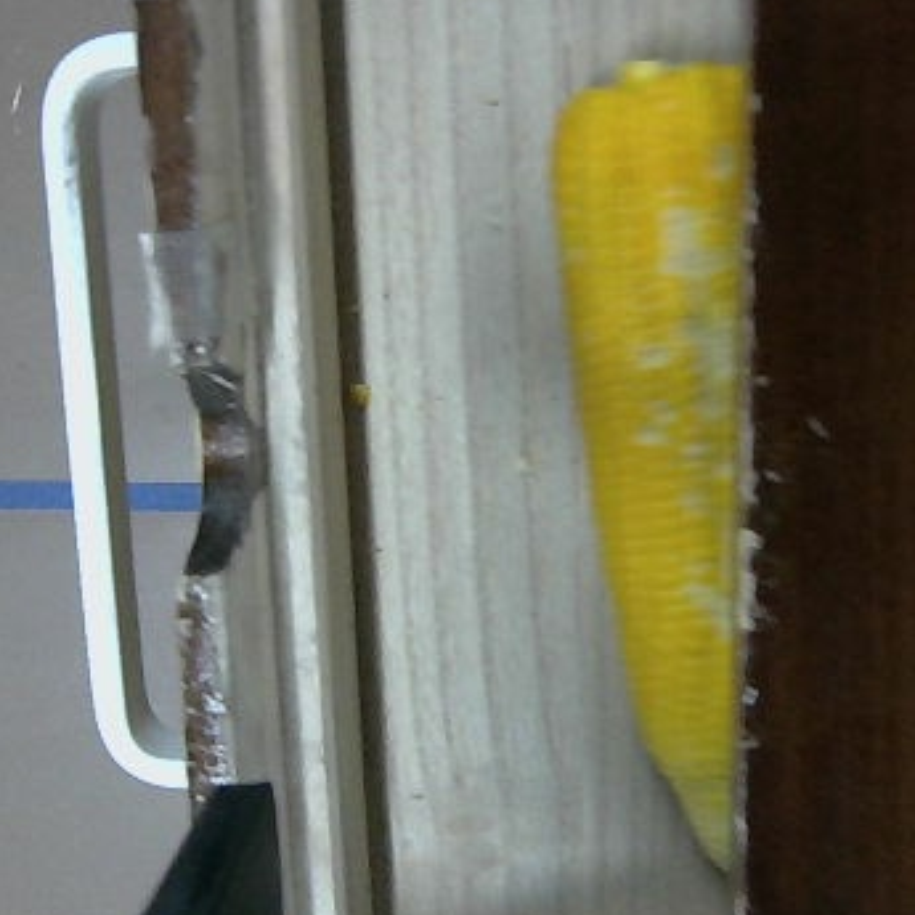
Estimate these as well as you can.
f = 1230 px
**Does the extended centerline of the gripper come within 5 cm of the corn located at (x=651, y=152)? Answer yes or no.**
No

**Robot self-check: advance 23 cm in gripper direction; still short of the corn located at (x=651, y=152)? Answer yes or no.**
No

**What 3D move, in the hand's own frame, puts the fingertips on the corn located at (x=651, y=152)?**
Right: 0.9 cm, up: 9.0 cm, forward: 11.3 cm

